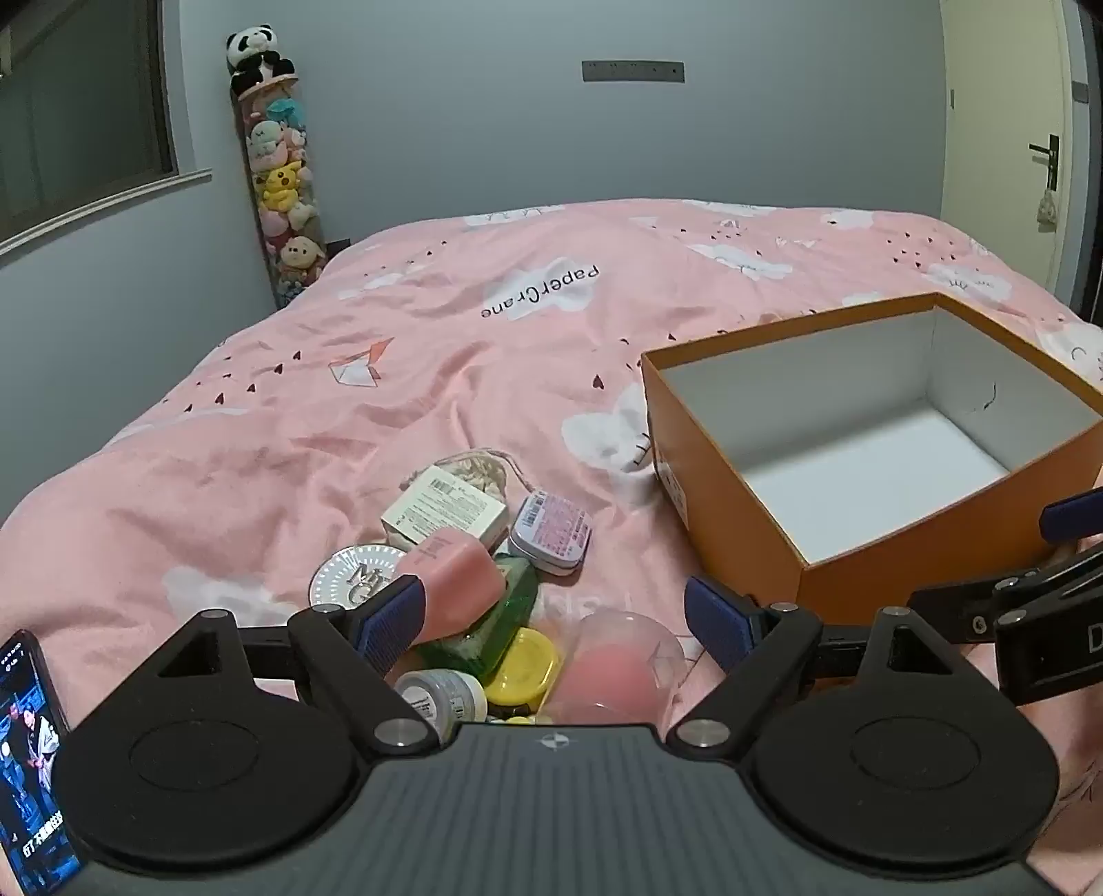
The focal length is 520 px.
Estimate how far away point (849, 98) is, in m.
1.645
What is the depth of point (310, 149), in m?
1.761
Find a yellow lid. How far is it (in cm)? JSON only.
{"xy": [526, 666], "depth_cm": 27.3}
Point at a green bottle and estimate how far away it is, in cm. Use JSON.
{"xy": [504, 621], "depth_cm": 28.0}
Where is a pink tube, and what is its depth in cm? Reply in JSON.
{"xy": [459, 579], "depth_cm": 25.1}
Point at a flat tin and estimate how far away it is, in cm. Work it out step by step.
Location: (552, 533)
Edge pixels: (516, 518), (586, 549)
Size in pixels = sqrt((586 - 516)**2 + (549 - 518)**2) = 77 px
True size ~ 4.9 cm
Distance = focal length * true size / size in pixels = 520 * 4.9 / 77 = 33.1 cm
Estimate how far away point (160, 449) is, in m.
0.278
